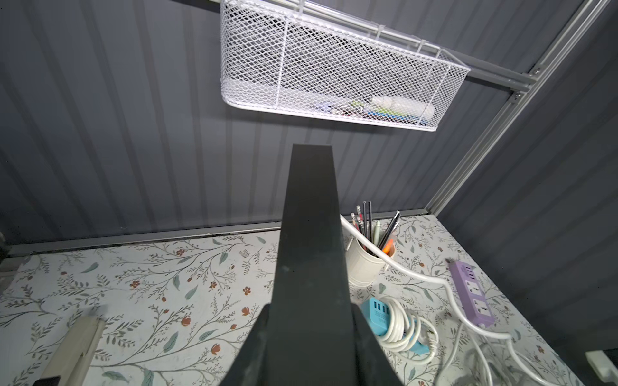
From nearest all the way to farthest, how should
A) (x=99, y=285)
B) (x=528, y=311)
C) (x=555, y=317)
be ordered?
(x=99, y=285) → (x=555, y=317) → (x=528, y=311)

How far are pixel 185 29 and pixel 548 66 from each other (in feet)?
2.683

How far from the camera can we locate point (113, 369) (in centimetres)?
33.3

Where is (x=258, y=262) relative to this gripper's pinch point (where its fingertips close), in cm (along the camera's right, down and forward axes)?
(-11.9, 10.5, 41.8)

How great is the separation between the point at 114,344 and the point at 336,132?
1.807ft

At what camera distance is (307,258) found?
90 millimetres

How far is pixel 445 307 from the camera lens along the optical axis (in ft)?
1.808

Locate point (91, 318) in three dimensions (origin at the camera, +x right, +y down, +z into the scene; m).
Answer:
(-0.355, 0.192, 0.353)

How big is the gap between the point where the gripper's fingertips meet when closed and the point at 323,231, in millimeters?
35

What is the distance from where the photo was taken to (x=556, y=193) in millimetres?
553

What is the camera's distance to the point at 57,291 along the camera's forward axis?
0.384 m

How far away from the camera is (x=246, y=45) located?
296 mm

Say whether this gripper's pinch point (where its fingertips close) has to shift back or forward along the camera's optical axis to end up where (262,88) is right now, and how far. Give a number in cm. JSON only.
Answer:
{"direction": "forward", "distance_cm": 21.0}

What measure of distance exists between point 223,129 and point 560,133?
0.811 meters

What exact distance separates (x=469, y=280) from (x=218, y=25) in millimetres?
781

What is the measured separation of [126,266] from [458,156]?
3.085 feet

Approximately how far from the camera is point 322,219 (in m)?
0.107

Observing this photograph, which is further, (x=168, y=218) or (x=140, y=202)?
(x=168, y=218)

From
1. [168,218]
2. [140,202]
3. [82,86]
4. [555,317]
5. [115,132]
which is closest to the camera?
[82,86]

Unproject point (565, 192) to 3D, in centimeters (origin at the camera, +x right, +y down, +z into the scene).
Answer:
(64.1, -0.1, 53.9)

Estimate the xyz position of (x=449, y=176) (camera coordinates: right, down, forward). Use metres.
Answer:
(0.501, -0.056, 0.769)

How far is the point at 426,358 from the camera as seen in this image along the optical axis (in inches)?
17.38

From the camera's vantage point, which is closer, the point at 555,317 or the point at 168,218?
the point at 168,218

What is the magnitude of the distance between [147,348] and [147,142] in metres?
0.334

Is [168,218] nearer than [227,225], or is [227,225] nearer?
[168,218]

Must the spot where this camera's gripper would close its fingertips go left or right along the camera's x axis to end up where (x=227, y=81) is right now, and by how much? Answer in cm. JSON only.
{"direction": "left", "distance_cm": 10.8}

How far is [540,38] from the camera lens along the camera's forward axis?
0.513 meters
